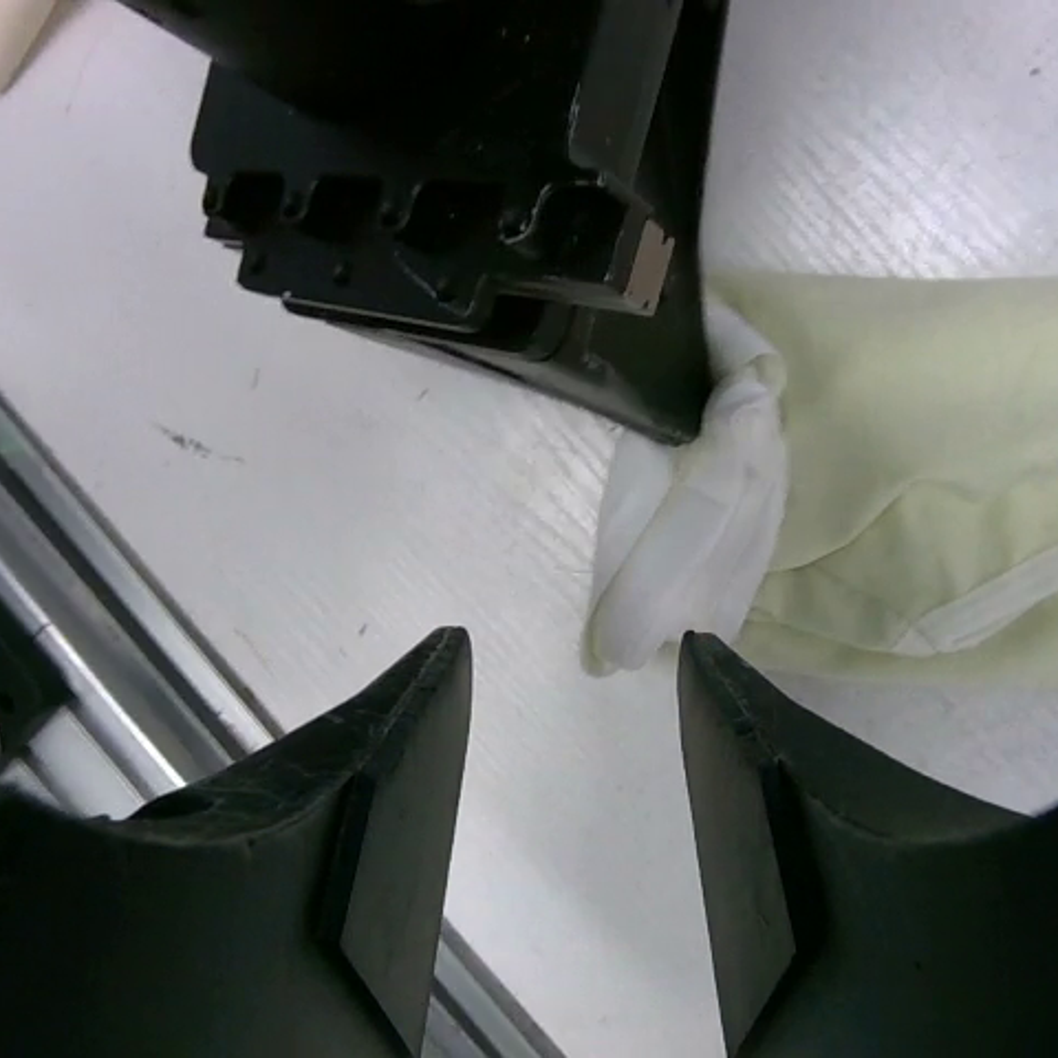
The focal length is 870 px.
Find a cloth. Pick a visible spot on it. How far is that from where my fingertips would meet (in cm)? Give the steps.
Where the fingertips would meet: at (558, 635), depth ≈ 14.9 cm
Cloth: at (1037, 463), depth ≈ 18.3 cm
Ahead = object depth - fingertip depth = 18.3 - 14.9 = 3.4 cm
Right of the fingertips ≈ 10.1 cm
Down from the fingertips ≈ -3.2 cm
Distance = √(ahead² + right² + down²) = √(3.4² + 10.1² + (-3.2)²) = 11.1 cm
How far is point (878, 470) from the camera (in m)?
0.19
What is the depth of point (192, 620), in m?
0.25
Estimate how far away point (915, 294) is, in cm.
18.4
